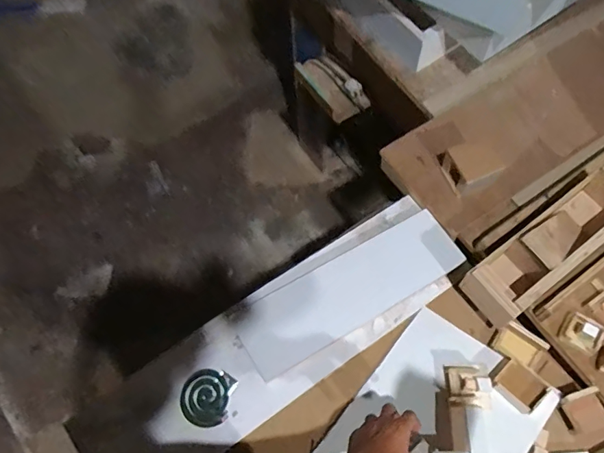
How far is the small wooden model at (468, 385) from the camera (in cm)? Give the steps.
Edge pixels: (444, 388), (492, 388)
Physical size ~ 7.9 cm
Apparent size = 492 - 444 = 48 px
Focal length ~ 470 px
Depth = focal length * physical size / apparent size = 470 * 7.9 / 48 = 77.4 cm
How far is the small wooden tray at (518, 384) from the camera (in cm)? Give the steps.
Edge pixels: (499, 364), (540, 398)
Physical size ~ 8.5 cm
Apparent size = sqrt((540 - 499)**2 + (398 - 364)**2) = 53 px
Depth = focal length * physical size / apparent size = 470 * 8.5 / 53 = 75.4 cm
